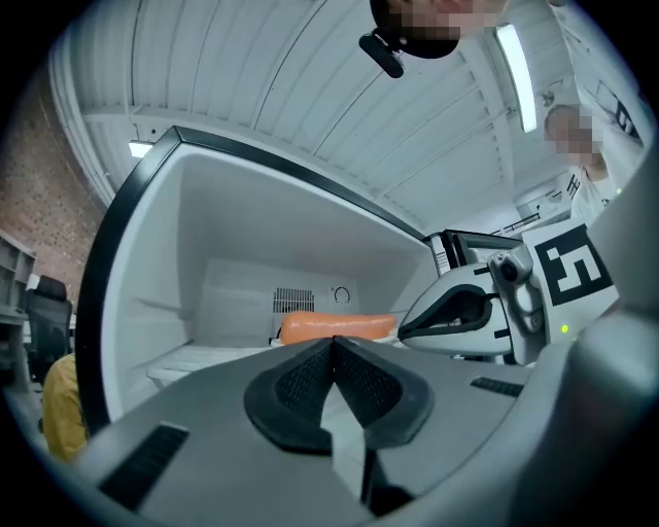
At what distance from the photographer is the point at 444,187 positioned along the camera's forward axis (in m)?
2.039

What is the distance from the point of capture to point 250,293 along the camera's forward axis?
9.66 inches

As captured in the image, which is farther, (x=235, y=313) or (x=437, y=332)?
(x=235, y=313)

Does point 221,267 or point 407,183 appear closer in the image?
point 221,267

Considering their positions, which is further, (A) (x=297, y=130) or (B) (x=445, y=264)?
(A) (x=297, y=130)

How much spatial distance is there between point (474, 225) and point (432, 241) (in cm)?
356.8

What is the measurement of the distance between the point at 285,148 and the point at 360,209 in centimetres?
174.7

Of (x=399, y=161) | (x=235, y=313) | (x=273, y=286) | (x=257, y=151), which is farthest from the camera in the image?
(x=399, y=161)

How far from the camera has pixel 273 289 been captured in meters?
0.271

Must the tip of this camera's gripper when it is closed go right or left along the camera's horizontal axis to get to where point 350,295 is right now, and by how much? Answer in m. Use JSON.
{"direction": "right", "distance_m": 0.039}

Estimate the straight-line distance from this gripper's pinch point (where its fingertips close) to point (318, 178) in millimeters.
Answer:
140

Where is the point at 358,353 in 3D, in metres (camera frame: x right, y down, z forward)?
(0.016, 0.052, 0.080)

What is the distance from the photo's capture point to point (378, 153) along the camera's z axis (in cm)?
160.8

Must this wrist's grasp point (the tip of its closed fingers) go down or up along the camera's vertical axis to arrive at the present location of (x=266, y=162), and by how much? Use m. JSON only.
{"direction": "up", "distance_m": 0.137}

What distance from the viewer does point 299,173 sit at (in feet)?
0.419

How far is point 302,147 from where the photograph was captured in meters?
1.504

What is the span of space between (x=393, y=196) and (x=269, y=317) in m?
2.606

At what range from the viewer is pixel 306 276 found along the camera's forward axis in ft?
1.040

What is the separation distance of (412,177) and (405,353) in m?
2.492

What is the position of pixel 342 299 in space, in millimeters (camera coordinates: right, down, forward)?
(26, 85, 359)

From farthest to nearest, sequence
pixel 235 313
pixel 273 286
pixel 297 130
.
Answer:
pixel 297 130
pixel 273 286
pixel 235 313

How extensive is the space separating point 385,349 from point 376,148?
207.6 centimetres

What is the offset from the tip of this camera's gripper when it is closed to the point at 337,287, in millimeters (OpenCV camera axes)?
(6, 5, 249)

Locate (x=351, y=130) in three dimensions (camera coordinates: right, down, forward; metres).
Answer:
(0.214, -1.394, 1.338)

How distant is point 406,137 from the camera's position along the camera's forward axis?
53.95 inches

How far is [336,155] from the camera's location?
1636 millimetres

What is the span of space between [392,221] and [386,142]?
6.227ft
